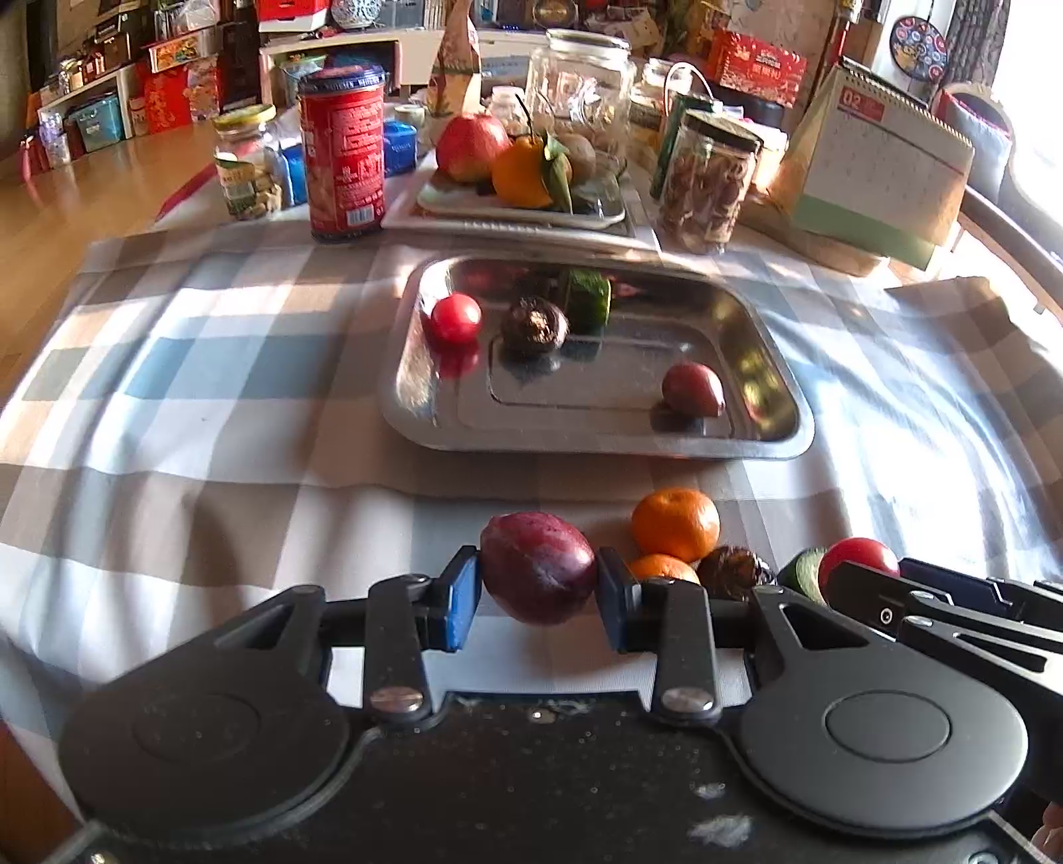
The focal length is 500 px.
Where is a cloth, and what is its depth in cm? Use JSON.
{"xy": [200, 466], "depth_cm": 23.1}
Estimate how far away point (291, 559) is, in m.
0.206
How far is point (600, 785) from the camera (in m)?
0.046
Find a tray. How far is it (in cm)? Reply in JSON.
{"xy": [784, 426], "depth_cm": 27.8}
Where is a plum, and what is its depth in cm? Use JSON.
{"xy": [537, 567], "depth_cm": 12.9}
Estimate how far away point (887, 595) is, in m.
0.120
